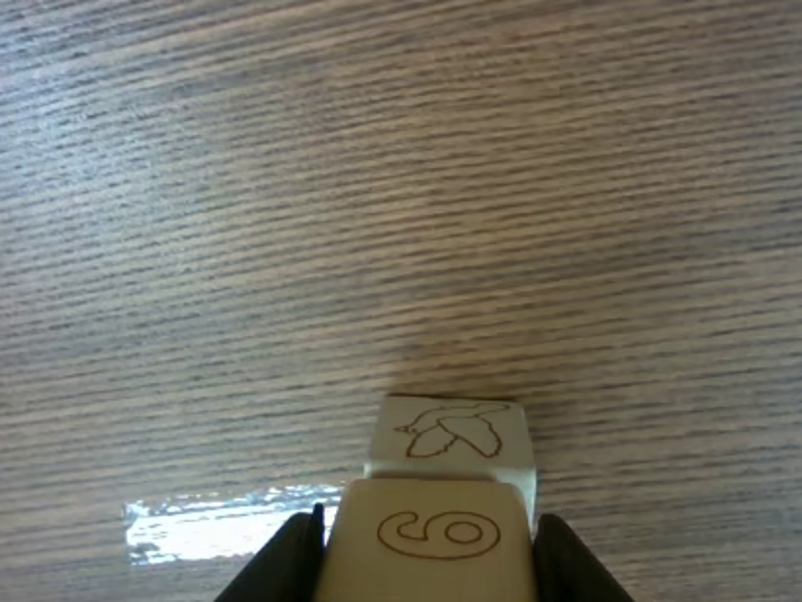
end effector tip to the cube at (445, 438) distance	3.2 centimetres
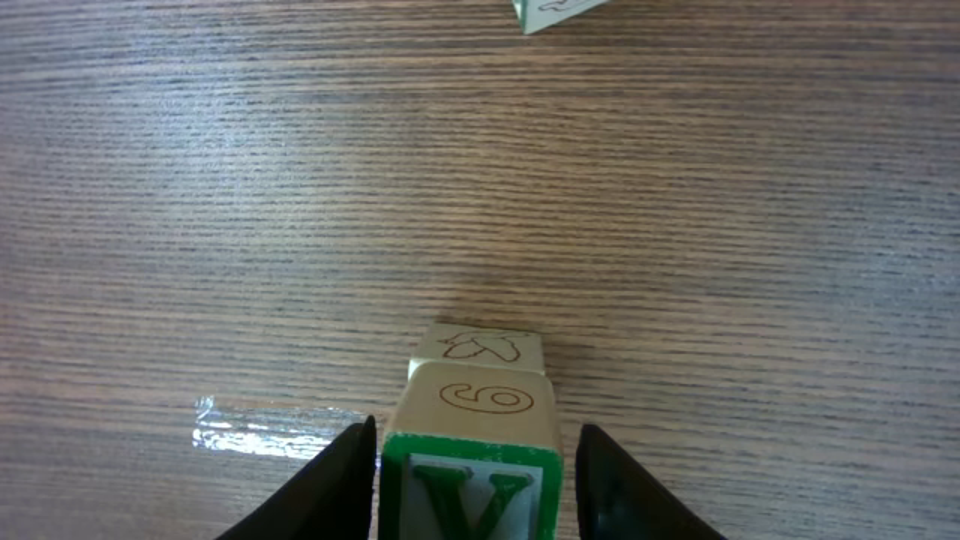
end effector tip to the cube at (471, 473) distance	1.5 centimetres
